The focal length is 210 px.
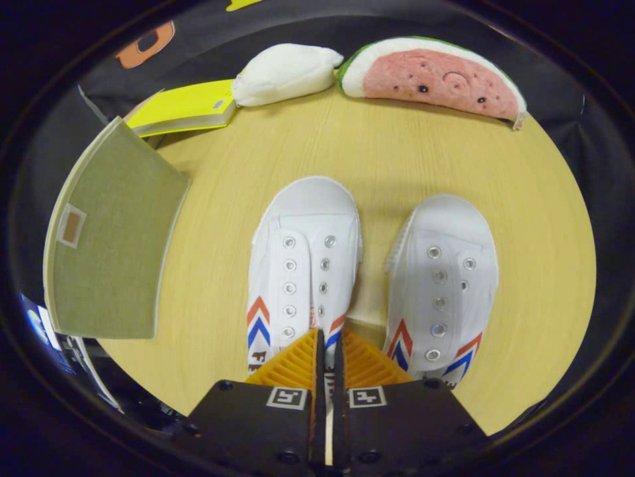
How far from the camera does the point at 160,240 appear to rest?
0.212 metres

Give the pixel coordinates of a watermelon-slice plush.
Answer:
(430, 76)

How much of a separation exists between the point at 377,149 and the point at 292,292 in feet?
0.625

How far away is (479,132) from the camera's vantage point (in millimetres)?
200

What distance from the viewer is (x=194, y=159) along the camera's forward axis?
0.891ft

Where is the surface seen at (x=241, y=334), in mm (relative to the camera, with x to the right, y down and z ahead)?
(-73, 102, 171)

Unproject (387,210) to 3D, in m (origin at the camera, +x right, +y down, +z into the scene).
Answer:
(0.064, -0.030, 0.186)

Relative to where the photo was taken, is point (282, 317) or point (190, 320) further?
point (190, 320)

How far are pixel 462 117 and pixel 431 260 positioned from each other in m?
0.287

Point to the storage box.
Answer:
(112, 238)

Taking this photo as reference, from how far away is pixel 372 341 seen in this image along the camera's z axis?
5.91 inches

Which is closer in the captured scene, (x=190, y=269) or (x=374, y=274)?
(x=374, y=274)

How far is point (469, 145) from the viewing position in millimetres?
194

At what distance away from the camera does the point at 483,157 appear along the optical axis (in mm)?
186

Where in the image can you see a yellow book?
(185, 108)

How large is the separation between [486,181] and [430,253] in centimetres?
15.4

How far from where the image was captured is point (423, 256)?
12.3 cm

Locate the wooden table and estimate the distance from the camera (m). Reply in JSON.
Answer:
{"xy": [377, 152], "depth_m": 0.210}

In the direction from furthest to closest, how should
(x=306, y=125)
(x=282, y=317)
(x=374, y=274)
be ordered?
(x=306, y=125), (x=374, y=274), (x=282, y=317)

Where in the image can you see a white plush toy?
[284,71]

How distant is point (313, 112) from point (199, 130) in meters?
0.228

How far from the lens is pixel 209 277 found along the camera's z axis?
198mm
